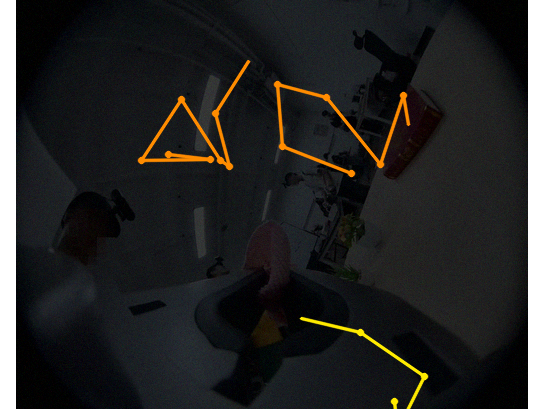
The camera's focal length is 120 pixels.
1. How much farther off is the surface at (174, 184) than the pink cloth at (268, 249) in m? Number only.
2.04
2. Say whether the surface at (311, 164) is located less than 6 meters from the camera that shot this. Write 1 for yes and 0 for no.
1
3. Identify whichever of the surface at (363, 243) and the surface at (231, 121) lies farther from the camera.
surface at (231, 121)
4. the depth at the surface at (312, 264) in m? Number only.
1.97
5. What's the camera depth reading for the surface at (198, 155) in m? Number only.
2.36
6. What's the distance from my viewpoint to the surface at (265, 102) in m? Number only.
2.68
